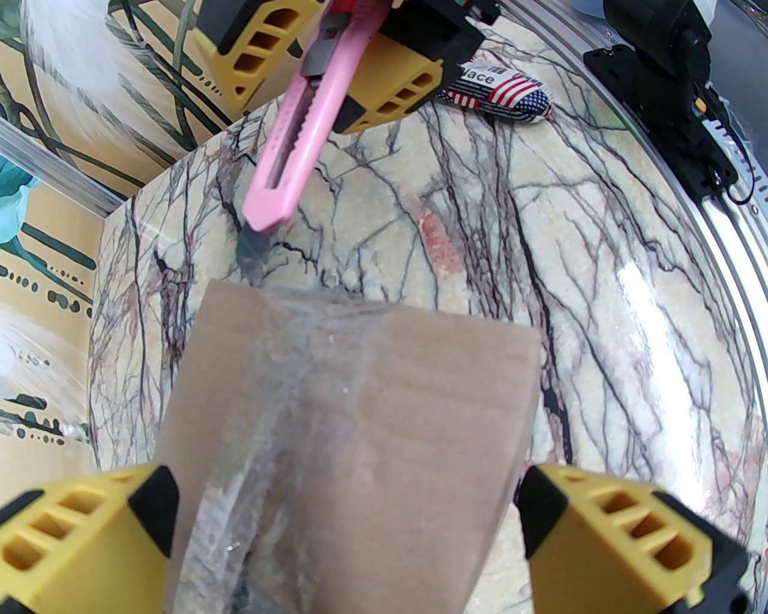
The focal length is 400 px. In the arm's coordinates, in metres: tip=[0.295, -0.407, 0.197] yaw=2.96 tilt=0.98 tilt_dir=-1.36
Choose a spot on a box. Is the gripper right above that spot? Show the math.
Box: at (390, 430)
Going straight down, the gripper lands at: (356, 476)
Error right in the image ≈ 0.010 m
Error up in the image ≈ 0.013 m
Image right, in the arm's axes = (cos(yaw), sin(yaw)) = (cos(2.96), sin(2.96)) = (-0.984, 0.181)
Image up, in the arm's axes = (-sin(yaw), cos(yaw)) = (-0.181, -0.984)
Move = error right × image right + error up × image up = 0.010 × (-0.984, 0.181) + 0.013 × (-0.181, -0.984) = (-0.012, -0.011) m
Target = tip + move = (0.295, -0.407) + (-0.012, -0.011) = (0.283, -0.418) m
Distance to move = √((-0.012)² + (-0.011)²) = 0.016 m
Lined up (within 0.02 m)? 0.016 < 0.02, so yes
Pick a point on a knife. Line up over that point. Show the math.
Knife: at (305, 139)
Going straight down, the gripper lands at: (356, 476)
Error right in the image ≈ -0.007 m
Error up in the image ≈ 0.111 m
Image right, in the arm's axes = (cos(yaw), sin(yaw)) = (cos(2.96), sin(2.96)) = (-0.984, 0.181)
Image up, in the arm's axes = (-sin(yaw), cos(yaw)) = (-0.181, -0.984)
Move = error right × image right + error up × image up = -0.007 × (-0.984, 0.181) + 0.111 × (-0.181, -0.984) = (-0.013, -0.110) m
Target = tip + move = (0.295, -0.407) + (-0.013, -0.110) = (0.282, -0.517) m
Distance to move = √((-0.013)² + (-0.110)²) = 0.111 m
Lined up before moving (within 0.02 m)? 0.111 ≥ 0.02, so no
